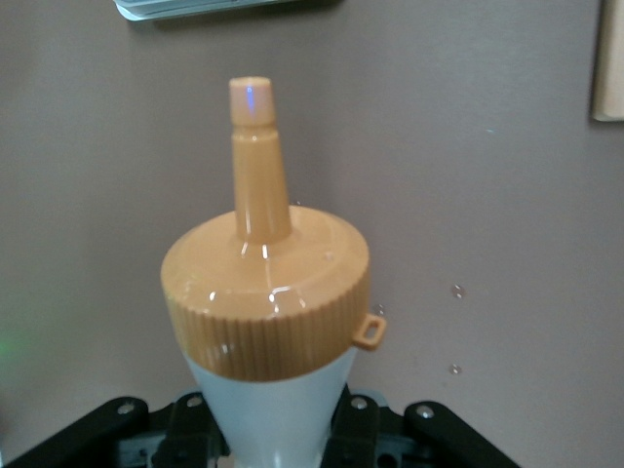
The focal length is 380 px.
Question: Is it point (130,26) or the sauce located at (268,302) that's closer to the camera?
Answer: the sauce located at (268,302)

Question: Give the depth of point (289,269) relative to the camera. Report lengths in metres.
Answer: approximately 0.086 m

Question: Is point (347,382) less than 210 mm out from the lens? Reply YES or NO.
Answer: YES

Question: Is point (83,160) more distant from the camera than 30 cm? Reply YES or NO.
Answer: YES

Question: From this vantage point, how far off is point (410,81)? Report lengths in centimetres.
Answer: approximately 30.0 cm

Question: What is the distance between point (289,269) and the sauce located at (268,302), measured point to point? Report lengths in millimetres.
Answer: approximately 11 mm

